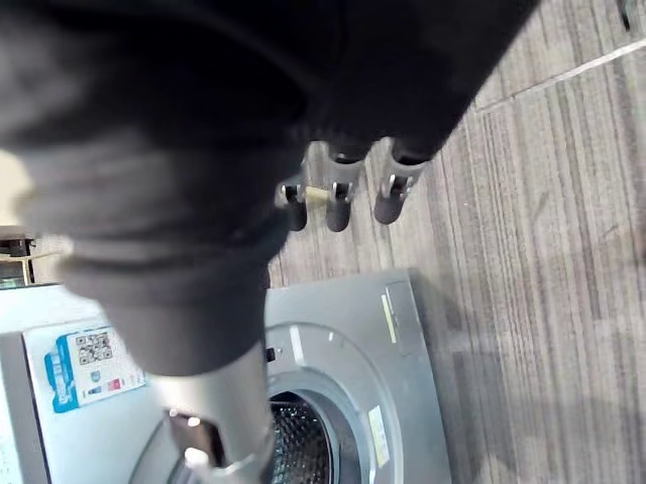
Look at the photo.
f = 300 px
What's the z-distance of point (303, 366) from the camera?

42.7 cm.

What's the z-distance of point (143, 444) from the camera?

28.7 cm.

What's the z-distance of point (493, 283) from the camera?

58.2 cm.

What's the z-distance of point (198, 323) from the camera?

5.5 cm.

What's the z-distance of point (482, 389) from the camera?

61.2 cm.

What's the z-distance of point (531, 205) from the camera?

53.0 cm.

